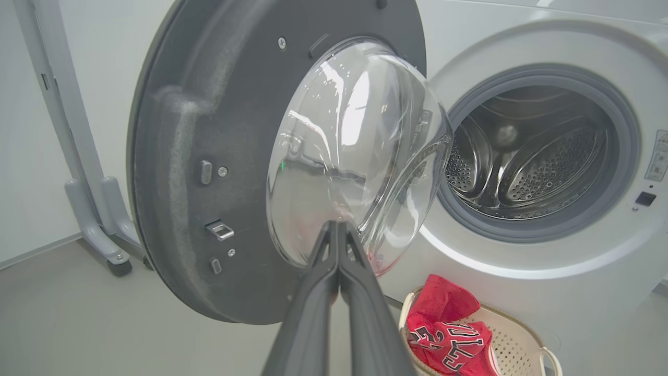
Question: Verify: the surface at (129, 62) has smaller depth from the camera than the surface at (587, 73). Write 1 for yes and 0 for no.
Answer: 0

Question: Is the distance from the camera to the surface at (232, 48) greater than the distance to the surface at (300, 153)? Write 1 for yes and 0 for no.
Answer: 0

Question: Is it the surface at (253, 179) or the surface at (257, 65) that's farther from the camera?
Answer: When the surface at (253, 179) and the surface at (257, 65) are compared by camera distance, the farther is the surface at (253, 179).

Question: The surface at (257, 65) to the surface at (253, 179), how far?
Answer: A string stretched from the surface at (257, 65) to the surface at (253, 179) would measure 7.9 centimetres.

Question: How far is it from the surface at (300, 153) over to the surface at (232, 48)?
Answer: The surface at (300, 153) and the surface at (232, 48) are 8.6 centimetres apart.

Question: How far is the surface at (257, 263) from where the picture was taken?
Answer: The depth of the surface at (257, 263) is 22.1 centimetres.

